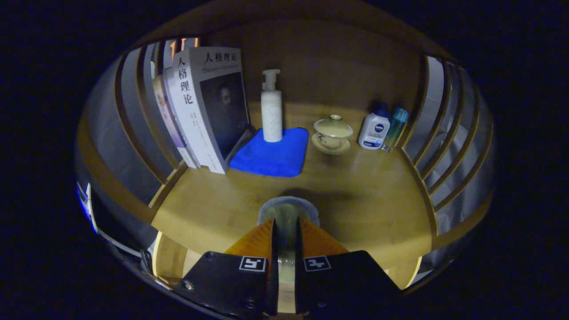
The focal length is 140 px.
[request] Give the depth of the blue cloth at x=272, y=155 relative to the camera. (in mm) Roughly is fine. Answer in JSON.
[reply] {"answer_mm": 269}
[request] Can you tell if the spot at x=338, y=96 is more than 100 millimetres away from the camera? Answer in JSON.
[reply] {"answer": true}
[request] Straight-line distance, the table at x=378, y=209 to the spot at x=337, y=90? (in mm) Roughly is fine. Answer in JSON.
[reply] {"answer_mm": 277}
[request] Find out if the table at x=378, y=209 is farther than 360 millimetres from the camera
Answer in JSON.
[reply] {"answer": false}
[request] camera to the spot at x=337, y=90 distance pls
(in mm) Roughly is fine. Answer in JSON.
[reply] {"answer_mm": 257}
